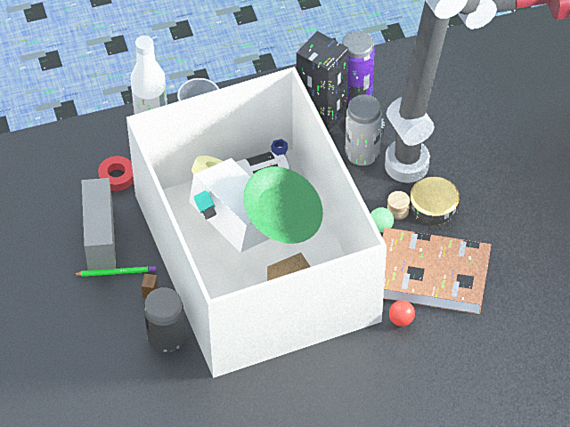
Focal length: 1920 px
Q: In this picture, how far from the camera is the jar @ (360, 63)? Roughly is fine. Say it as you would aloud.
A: eleven feet
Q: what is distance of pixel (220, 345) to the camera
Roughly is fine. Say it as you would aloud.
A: ten feet
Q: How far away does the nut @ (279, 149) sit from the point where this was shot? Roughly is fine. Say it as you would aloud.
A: eleven feet
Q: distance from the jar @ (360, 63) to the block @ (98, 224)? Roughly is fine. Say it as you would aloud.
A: two feet
